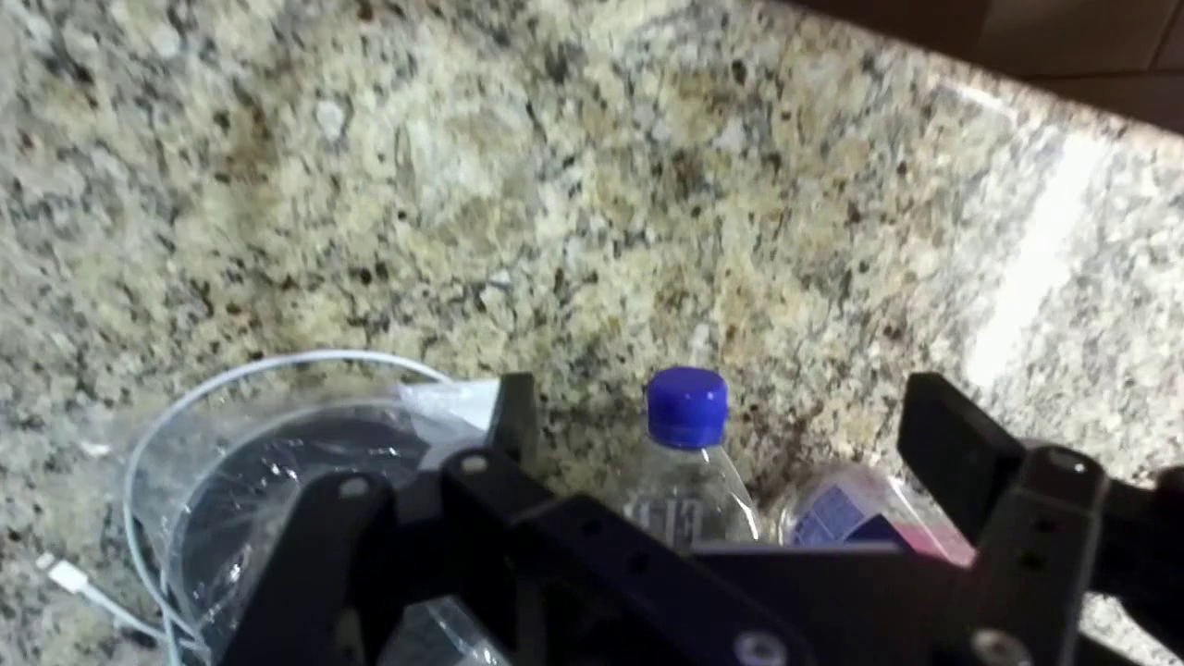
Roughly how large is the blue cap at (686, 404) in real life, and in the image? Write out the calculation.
Real span ≈ 3.0 cm
Opposite edges: (686, 367), (686, 448)
Span in the image = 448 - 367 = 81 px
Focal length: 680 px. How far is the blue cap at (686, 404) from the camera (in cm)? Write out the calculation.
Depth = focal length · real span / span in the image = 680 · 3.0 / 81 = 25.2 cm
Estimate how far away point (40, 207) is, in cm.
23.2
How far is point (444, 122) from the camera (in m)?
0.243
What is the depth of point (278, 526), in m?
0.254
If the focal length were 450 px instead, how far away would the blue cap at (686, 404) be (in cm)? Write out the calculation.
Depth = focal length · real span / span in the image = 450 · 3.0 / 81 = 16.7 cm
